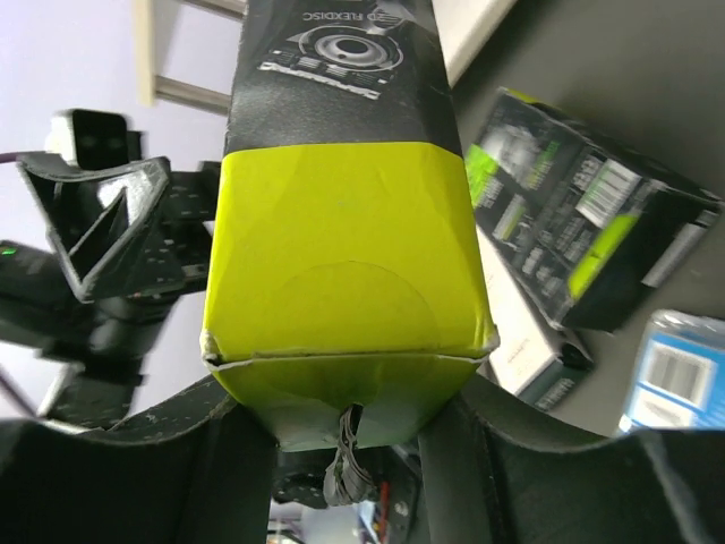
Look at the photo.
Quick one: the surface at [665, 187] or the surface at [256, 248], which is farther out from the camera? the surface at [665, 187]
Please tell me whether the surface at [406, 27] or the surface at [499, 126] is farther from the camera. the surface at [499, 126]
Give me the direct distance from the surface at [665, 187] to the surface at [64, 49]. 82.0 centimetres
Let me check the distance from the surface at [499, 126] to the surface at [117, 339]. 33.4 centimetres
How far from the camera would you say the surface at [194, 263] is? 30.0 centimetres
